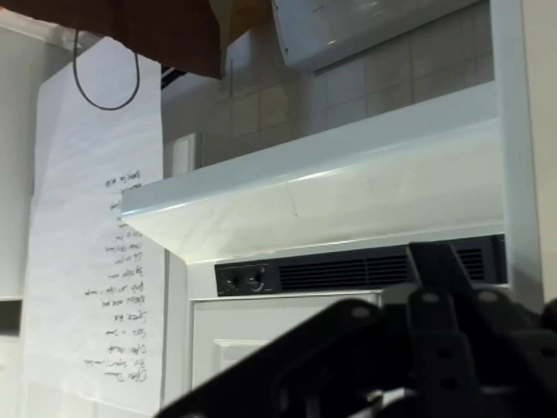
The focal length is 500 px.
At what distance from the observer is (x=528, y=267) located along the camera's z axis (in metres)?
0.15

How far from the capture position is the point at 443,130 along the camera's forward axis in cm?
36.1

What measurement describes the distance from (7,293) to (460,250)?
4.235 feet

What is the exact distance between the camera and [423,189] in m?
0.44

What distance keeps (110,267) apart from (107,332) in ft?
0.45

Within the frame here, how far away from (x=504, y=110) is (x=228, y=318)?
0.70 metres

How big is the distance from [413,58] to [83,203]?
82.2 cm

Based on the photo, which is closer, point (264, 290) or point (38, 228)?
point (264, 290)

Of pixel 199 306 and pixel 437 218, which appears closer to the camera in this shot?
pixel 437 218

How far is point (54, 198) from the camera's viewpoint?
1.38 meters

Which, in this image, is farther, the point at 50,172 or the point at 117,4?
the point at 50,172

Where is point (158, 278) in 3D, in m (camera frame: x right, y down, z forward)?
(-0.222, 0.132, 0.981)

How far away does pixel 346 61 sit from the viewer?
43.56 inches

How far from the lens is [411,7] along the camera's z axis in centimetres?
88.9

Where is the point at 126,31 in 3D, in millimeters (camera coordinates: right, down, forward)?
(-213, -253, 753)

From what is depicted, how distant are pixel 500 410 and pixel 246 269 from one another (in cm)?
68.1

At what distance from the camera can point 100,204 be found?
1.18 m

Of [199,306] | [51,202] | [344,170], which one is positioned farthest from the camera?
[51,202]

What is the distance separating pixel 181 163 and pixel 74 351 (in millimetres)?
523

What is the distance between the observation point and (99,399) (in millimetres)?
1092

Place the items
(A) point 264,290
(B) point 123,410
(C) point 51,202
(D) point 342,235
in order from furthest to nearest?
(C) point 51,202, (B) point 123,410, (A) point 264,290, (D) point 342,235

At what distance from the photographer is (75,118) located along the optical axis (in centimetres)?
134.4

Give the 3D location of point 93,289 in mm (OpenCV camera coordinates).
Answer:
(-402, 178, 1166)
